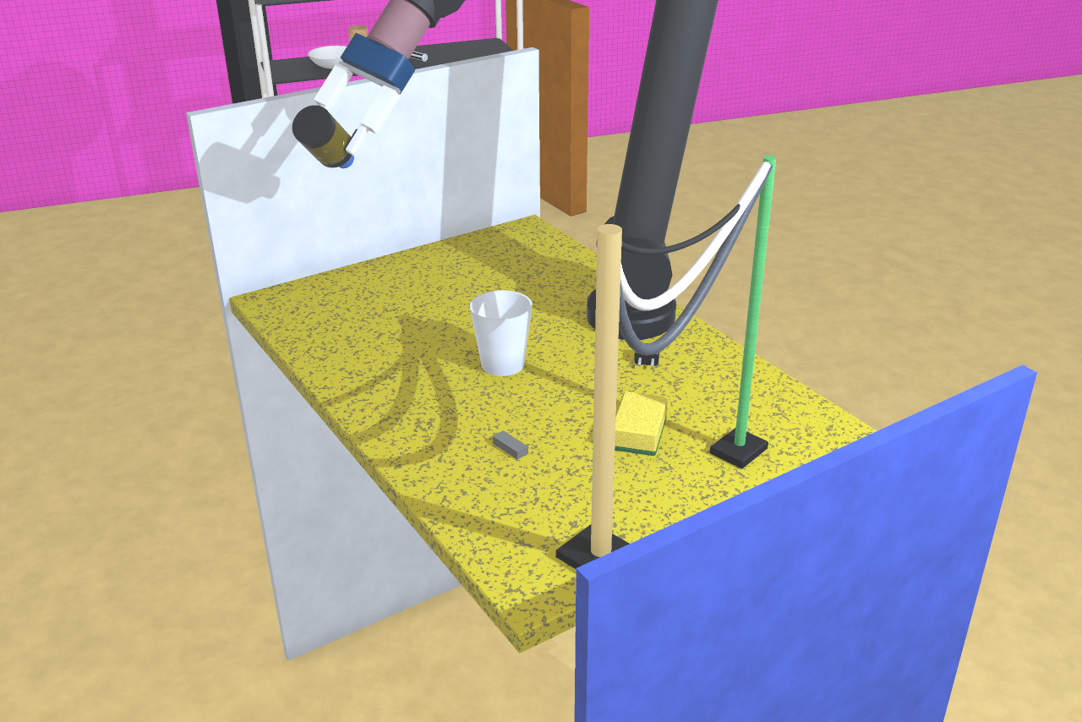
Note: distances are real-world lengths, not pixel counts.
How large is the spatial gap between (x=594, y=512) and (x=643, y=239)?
0.552 m

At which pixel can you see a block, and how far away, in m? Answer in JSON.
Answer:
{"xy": [510, 445], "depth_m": 1.467}

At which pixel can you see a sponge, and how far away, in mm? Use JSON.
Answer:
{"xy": [640, 423], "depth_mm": 1468}

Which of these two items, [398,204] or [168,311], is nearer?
[398,204]

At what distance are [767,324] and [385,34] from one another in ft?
7.009

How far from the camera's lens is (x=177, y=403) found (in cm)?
312.2

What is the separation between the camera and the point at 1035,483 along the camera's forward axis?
2.783 meters

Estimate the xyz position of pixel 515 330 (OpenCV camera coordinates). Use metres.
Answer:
(-0.037, -0.044, 1.588)

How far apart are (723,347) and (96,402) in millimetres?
2110

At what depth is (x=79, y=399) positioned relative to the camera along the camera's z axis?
3.145 metres

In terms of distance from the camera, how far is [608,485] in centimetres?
122.1

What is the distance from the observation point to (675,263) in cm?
385.1

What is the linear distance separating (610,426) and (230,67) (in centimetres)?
254.7

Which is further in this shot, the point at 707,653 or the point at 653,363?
the point at 653,363

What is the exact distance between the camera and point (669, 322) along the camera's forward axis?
5.687 feet

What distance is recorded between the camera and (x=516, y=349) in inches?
63.53

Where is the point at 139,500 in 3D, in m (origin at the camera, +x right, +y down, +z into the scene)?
(-1.001, 0.349, 2.751)

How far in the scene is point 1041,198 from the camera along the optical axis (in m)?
4.308

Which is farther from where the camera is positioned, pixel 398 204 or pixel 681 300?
pixel 681 300
